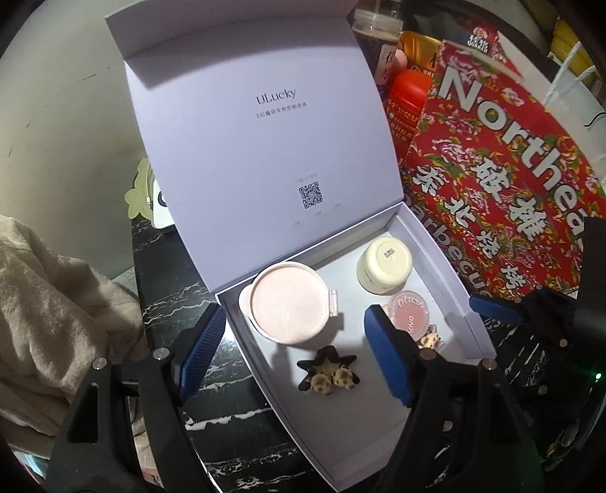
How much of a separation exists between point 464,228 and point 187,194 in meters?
0.284

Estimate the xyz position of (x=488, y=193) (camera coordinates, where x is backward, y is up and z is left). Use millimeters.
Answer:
(-158, 46, -180)

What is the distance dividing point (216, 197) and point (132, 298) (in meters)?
0.429

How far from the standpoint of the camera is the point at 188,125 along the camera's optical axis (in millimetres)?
144

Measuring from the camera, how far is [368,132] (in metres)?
0.200

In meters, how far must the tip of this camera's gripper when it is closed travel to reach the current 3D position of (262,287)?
0.040

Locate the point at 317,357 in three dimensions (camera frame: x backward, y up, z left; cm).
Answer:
(-19.5, -10.4, -2.0)

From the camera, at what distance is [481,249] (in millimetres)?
209

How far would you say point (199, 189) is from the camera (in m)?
0.161

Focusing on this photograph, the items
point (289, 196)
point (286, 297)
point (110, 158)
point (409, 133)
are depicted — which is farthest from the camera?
point (110, 158)

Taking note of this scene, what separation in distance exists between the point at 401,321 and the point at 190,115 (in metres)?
0.261

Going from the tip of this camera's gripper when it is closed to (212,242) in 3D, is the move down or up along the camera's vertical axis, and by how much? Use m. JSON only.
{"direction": "up", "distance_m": 0.035}

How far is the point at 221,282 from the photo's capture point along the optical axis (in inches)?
7.33

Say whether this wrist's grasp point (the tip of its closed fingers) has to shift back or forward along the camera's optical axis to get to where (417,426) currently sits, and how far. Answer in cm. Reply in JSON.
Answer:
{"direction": "back", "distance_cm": 9.0}

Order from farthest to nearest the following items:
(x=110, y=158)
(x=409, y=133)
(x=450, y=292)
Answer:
1. (x=110, y=158)
2. (x=409, y=133)
3. (x=450, y=292)

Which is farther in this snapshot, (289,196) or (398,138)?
(398,138)

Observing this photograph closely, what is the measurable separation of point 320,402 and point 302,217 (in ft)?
0.609

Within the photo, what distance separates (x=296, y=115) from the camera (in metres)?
0.172

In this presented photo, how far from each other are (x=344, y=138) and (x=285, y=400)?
25.8 cm

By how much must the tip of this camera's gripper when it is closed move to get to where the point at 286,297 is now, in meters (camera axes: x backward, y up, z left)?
(-0.030, -0.003, 0.007)

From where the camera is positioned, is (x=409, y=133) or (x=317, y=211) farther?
(x=409, y=133)

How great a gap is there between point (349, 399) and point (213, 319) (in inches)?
7.34

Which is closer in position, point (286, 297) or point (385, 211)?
point (286, 297)

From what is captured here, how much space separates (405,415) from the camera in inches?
7.41

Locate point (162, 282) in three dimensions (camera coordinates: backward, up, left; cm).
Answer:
(-24.6, -4.7, 16.1)

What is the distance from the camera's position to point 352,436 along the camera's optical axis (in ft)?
0.587

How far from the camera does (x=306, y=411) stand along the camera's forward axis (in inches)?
7.56
